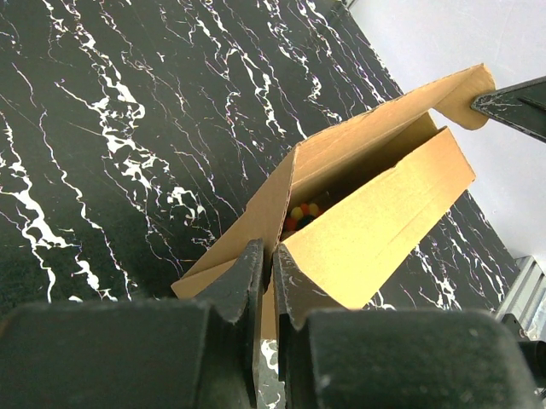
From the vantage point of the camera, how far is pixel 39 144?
0.313m

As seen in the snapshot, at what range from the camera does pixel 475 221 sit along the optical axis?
65.8 cm

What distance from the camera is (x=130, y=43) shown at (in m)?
0.413

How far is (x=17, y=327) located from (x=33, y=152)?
343 millimetres

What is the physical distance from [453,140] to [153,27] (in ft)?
1.306

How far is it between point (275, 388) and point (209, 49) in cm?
44.5

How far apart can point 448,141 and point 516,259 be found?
0.572m

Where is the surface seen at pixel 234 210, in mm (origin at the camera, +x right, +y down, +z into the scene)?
(-47, 3, 391)

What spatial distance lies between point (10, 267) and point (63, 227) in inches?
1.93

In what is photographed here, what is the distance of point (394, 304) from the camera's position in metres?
0.459

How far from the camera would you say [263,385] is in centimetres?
32.7

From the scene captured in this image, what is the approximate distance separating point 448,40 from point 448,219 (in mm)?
380

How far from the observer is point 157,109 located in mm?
393

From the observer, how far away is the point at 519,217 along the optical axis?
0.699 meters

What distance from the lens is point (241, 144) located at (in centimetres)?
43.7

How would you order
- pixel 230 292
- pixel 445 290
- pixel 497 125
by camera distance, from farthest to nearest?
1. pixel 497 125
2. pixel 445 290
3. pixel 230 292

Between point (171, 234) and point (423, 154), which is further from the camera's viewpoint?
point (171, 234)

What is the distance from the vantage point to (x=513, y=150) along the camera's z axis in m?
0.667

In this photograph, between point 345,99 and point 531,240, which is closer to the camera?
point 345,99

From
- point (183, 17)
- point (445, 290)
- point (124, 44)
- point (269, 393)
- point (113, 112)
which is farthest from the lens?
point (445, 290)

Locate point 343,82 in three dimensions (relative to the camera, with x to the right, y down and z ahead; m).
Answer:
(0.129, -0.235, 0.620)

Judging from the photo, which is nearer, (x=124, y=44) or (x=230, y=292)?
(x=230, y=292)

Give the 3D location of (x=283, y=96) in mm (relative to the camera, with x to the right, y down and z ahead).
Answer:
(15, -173, 517)
